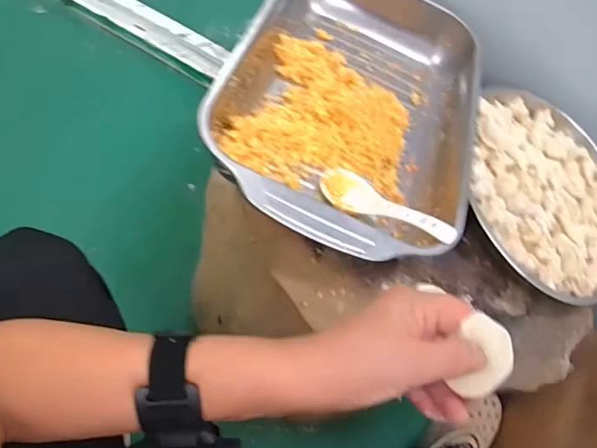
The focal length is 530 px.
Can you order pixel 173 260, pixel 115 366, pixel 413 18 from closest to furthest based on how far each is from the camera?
1. pixel 115 366
2. pixel 413 18
3. pixel 173 260

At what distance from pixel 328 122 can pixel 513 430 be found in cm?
64.4

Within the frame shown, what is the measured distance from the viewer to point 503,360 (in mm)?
300

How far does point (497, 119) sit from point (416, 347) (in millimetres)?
373

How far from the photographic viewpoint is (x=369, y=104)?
0.535 m

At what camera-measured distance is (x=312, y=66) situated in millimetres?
543

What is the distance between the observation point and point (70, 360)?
259mm

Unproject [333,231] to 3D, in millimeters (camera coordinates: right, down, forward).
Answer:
(27, 6, 405)

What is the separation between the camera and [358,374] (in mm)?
274

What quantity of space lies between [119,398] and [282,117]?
0.323 metres

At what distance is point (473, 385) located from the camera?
0.977ft

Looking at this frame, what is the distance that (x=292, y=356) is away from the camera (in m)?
0.269

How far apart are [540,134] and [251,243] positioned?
38.5cm

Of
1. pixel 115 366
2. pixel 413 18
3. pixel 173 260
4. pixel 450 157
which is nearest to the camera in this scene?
pixel 115 366

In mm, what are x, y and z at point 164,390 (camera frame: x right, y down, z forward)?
(-68, 90, 265)

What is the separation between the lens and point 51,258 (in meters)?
0.351

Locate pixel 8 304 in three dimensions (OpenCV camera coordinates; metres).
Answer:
(-0.195, 0.059, 0.319)

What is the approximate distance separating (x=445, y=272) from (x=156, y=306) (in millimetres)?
483

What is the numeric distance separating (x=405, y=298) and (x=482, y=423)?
25.64 inches

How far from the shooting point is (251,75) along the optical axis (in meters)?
0.503

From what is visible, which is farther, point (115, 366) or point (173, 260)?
point (173, 260)
